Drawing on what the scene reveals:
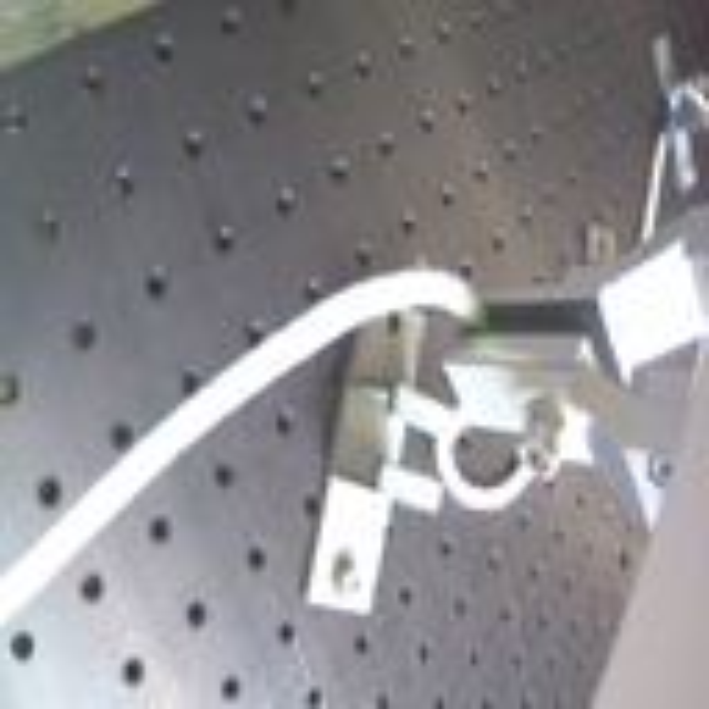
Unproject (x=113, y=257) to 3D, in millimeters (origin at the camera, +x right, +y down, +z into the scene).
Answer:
(-68, -22, 160)

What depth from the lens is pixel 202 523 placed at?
17.7 cm

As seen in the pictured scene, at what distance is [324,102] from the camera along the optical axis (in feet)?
0.666

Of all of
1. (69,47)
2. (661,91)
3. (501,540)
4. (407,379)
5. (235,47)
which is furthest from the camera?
(661,91)

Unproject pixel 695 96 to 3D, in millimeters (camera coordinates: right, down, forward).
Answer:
(258, -148, 379)

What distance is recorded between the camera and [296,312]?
0.197 m

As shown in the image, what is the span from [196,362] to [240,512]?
0.039 m

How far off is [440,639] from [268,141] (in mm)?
168

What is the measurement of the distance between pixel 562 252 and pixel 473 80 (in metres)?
0.089

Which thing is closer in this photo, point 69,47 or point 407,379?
point 69,47

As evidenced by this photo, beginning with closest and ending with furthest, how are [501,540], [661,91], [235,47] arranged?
[235,47]
[501,540]
[661,91]

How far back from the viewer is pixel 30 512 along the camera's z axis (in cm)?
14.5

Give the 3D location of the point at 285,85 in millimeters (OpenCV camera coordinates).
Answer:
(-23, -70, 194)

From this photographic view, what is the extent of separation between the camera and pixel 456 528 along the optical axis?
0.246 m

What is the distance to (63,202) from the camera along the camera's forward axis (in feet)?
0.493

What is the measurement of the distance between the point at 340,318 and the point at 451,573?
13.7 cm

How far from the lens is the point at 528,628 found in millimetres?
282

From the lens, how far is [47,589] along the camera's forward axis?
0.483ft

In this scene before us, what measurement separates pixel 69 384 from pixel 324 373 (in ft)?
0.285

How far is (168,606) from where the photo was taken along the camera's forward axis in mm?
170

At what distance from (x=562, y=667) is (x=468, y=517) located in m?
0.117

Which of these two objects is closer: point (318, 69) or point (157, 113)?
point (157, 113)

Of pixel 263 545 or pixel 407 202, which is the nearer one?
pixel 263 545
